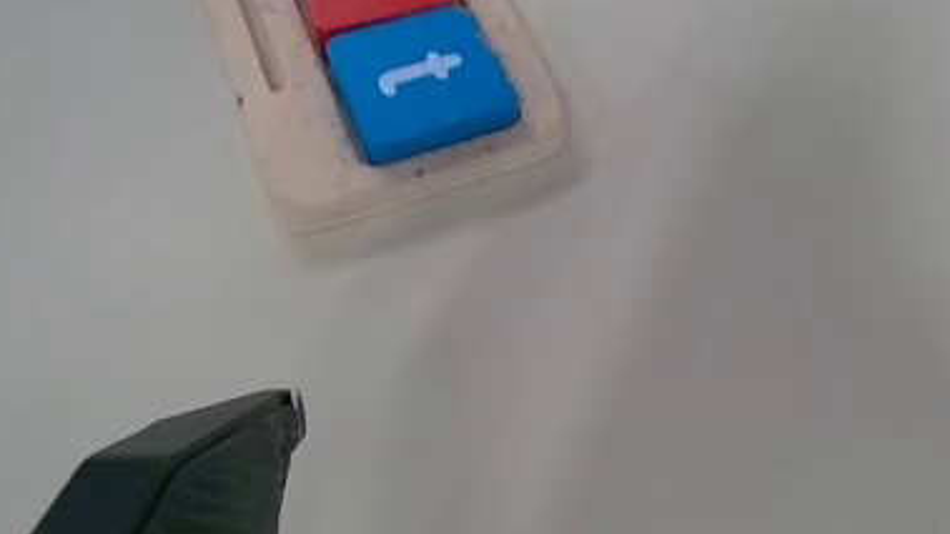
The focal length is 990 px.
Judging by the image, how wide do you think the blue block near [424, 86] is, in cm?
Answer: 3.1
Please report the distance between the lens and the blue block near [424, 86]. Report lengths in cm.
Answer: 18.8
